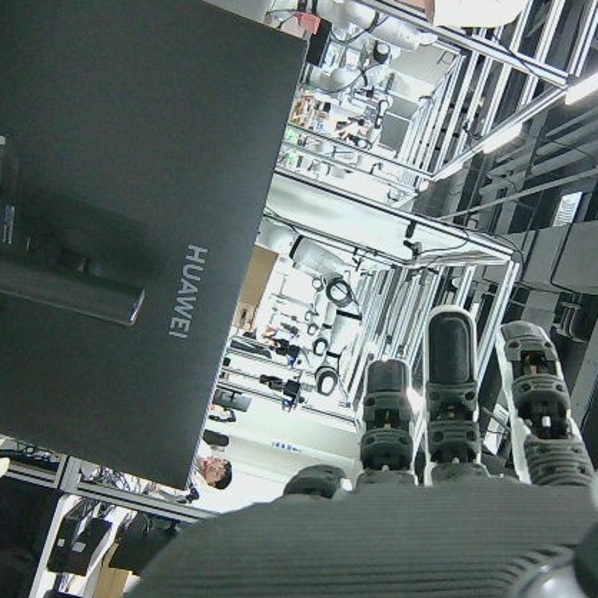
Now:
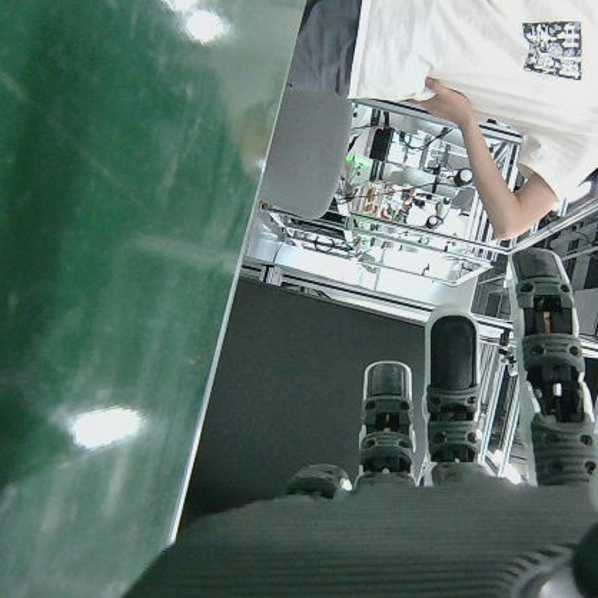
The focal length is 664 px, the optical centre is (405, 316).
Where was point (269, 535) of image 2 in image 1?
on the gripper
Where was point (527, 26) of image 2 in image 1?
out of view
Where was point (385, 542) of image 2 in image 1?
on the gripper
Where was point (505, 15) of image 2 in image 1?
out of view
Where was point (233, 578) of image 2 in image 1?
on the gripper
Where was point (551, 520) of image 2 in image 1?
on the gripper
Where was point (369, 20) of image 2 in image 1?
out of view
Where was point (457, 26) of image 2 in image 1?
out of view
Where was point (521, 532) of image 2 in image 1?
on the gripper
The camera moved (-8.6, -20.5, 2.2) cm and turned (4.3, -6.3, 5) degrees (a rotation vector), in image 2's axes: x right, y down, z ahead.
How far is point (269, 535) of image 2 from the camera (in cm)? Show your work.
Match in image 1: it moves with the camera, so can't triangulate
Depth by eye: about 9.6 cm
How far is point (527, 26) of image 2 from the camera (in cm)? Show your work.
Match in image 1: out of view, so can't triangulate
Depth by eye: about 128.8 cm
